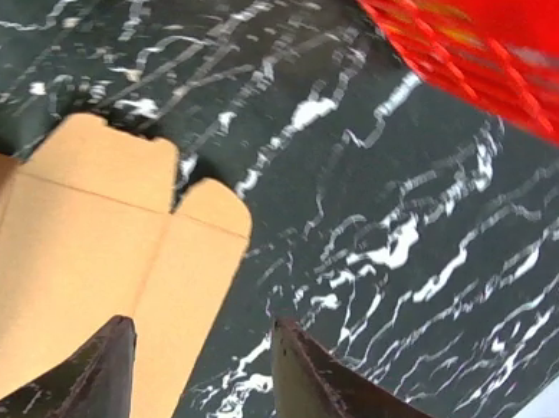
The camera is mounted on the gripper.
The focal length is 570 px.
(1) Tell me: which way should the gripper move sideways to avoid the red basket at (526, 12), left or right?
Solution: left
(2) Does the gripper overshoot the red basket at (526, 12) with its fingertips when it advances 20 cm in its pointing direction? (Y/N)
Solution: Y
